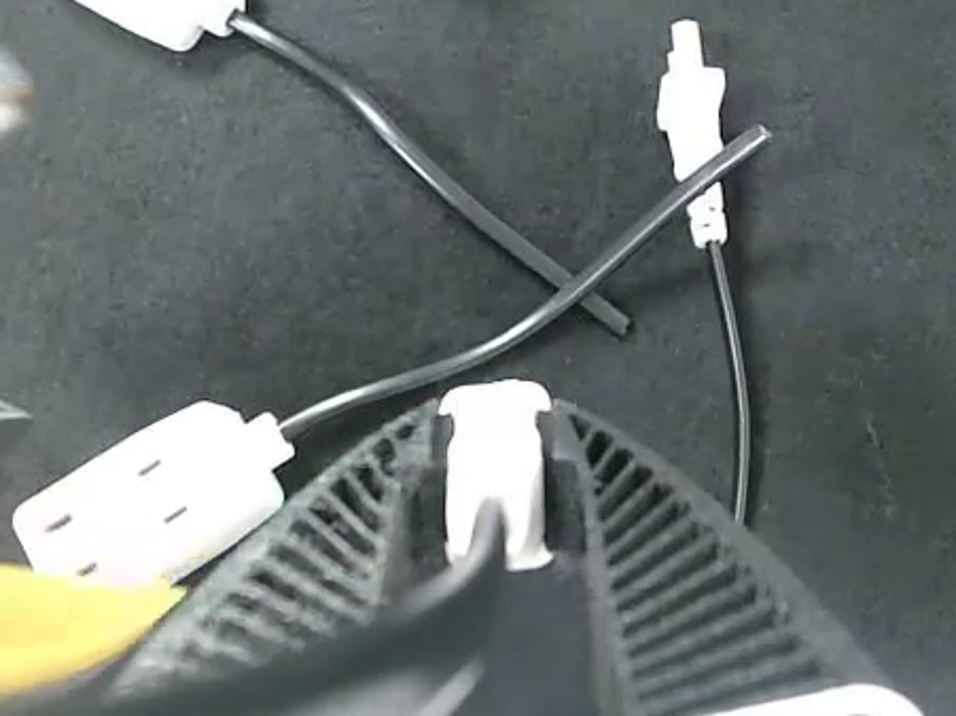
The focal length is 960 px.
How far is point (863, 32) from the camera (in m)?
0.241
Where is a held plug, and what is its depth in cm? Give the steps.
Location: (497, 488)
Edge pixels: (446, 475), (543, 475)
Size in pixels = 543 - 446 = 97 px
Real size ≈ 1.2 cm
Depth = focal length · real size / size in pixels = 960 · 1.2 / 97 = 11.9 cm
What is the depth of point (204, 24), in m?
0.247
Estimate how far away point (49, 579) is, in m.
0.171
